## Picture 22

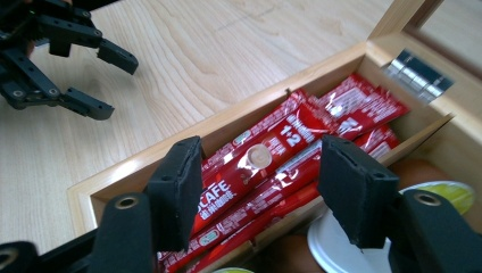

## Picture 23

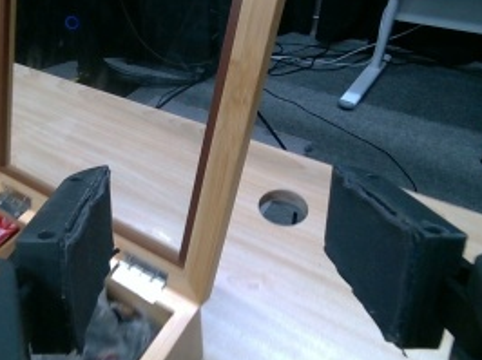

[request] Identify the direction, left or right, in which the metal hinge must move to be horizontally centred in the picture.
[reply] Right.
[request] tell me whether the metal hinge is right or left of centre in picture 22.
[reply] Right.
